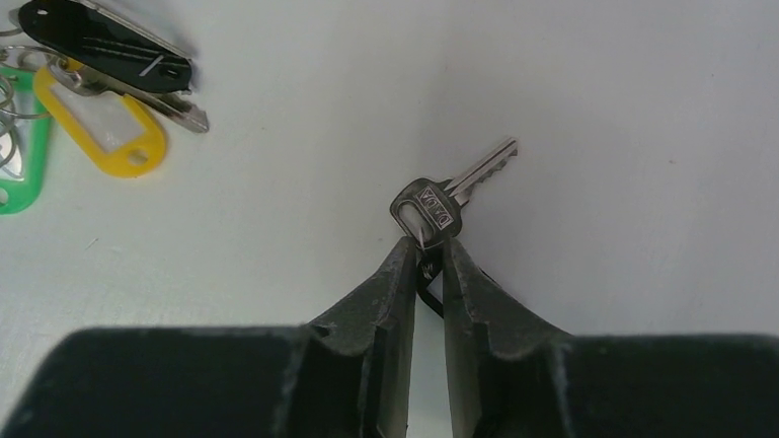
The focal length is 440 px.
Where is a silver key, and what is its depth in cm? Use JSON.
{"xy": [87, 82], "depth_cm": 14.3}
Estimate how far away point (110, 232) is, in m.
0.147
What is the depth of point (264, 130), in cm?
15.4
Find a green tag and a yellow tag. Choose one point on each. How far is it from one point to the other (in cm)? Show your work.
Green tag: pixel (22, 173), depth ~ 14.4 cm
Yellow tag: pixel (108, 123), depth ~ 14.6 cm
Gap in the image plane ~ 3.2 cm
Depth gap = 14.6 - 14.4 = 0.2 cm
Total distance = sqrt(gap in the image plane**2 + depth gap**2) = sqrt(3.2**2 + 0.2**2) = 3.2 cm
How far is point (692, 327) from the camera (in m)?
0.161
